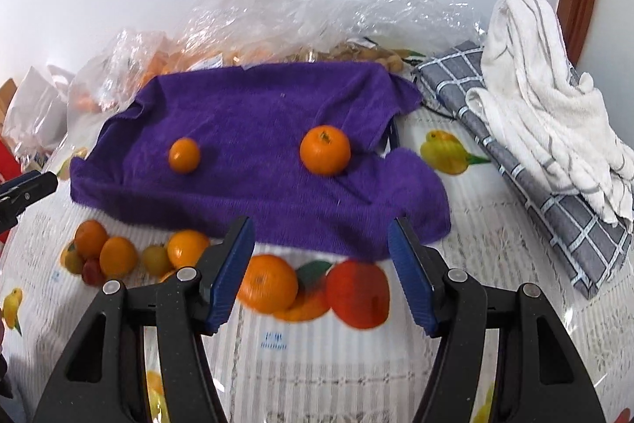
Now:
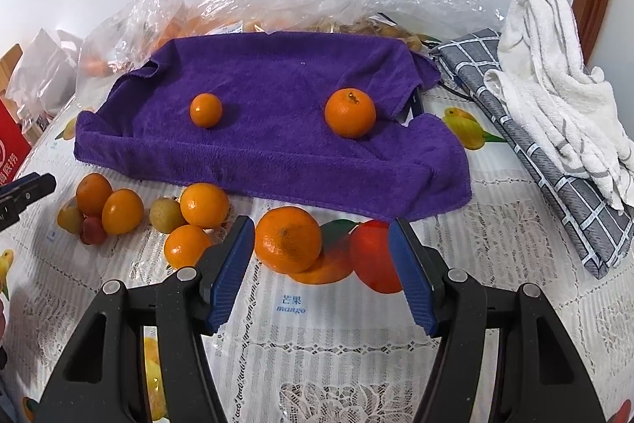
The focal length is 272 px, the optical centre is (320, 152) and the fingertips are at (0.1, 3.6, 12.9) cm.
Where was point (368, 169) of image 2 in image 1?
[339, 214]
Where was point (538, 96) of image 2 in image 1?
[522, 113]
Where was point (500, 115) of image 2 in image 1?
[483, 137]
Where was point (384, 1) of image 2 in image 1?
[359, 24]
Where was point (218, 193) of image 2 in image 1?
[201, 239]
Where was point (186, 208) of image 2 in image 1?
[174, 255]
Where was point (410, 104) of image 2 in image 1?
[387, 135]
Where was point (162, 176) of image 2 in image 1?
[151, 223]
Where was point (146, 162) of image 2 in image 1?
[135, 209]
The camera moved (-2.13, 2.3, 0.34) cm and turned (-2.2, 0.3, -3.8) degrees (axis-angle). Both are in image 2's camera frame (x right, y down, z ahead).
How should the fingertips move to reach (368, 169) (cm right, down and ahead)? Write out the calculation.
Same point in image 1: (339, 214)
Lens distortion: small
Corrected for the turn = (339, 214) rotated by (2.2, -0.3, 3.8) degrees = (334, 204)
Disparity in y = 204 - 169 = 35 px
Pixels from centre = 204 - 152 = 52 px
Depth = (focal length * move down - pixels from centre * move ahead) / disparity = (272 * 2.3 - 52 * 0.34) / 35 = (625.6 - 17.68) / 35 = 607.92 / 35 = 17.4 cm
Right of the camera = (x - centre x) * depth / focal length = (368 - 320) * 17.4 / 272 = 3.1 cm
Down from the camera = (y - centre y) * depth / focal length = (169 - 152) * 17.4 / 272 = 1.1 cm
From the fingertips = (right, down, depth) - fingertips = (3.1, 1.1, 17.4) - (0.1, 3.6, 12.9) = (3.0, -2.5, 4.5) cm
Is that point where the fingertips would close? no
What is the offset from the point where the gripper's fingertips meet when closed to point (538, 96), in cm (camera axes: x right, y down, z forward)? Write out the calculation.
Same point in image 1: (522, 113)
Lens distortion: too large to triangulate
Depth: about 19.6 cm
Right of the camera: about 21.2 cm
Down from the camera: about -5.5 cm
From the fingertips = (right, down, depth) - fingertips = (21.2, -5.5, 19.6) - (0.1, 3.6, 12.9) = (21.1, -9.1, 6.7) cm
Is that point where the fingertips would close? no
